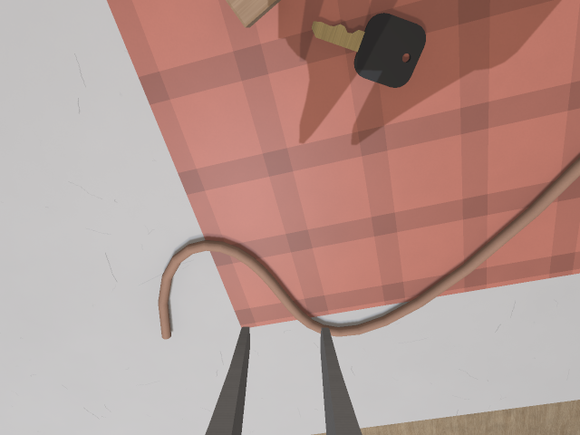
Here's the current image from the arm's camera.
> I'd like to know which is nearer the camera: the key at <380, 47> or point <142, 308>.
key at <380, 47>
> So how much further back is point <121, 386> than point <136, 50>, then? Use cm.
11.5
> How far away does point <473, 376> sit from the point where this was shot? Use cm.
27.0
